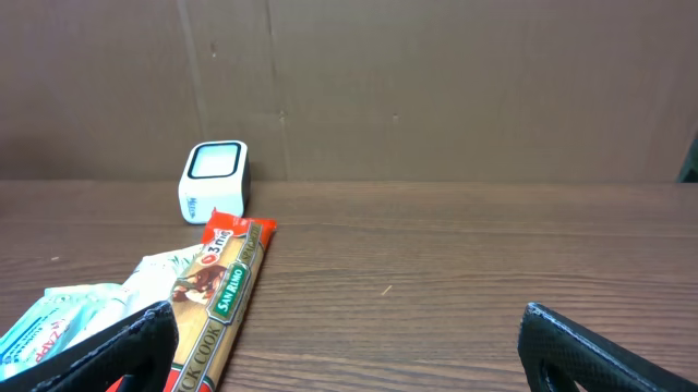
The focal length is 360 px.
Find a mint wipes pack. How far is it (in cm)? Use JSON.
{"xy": [37, 338], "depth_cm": 29.2}
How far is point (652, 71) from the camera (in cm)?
53.3
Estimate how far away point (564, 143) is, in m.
0.594
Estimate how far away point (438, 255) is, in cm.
43.6
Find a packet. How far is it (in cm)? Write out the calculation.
Location: (212, 290)
Edge pixels: (172, 289), (243, 314)
Size in the image = √((243 − 172)² + (314 − 289)²) = 75 px
Real size ≈ 7.1 cm
Distance = focal length × real size / size in the image = 360 × 7.1 / 75 = 34.1 cm
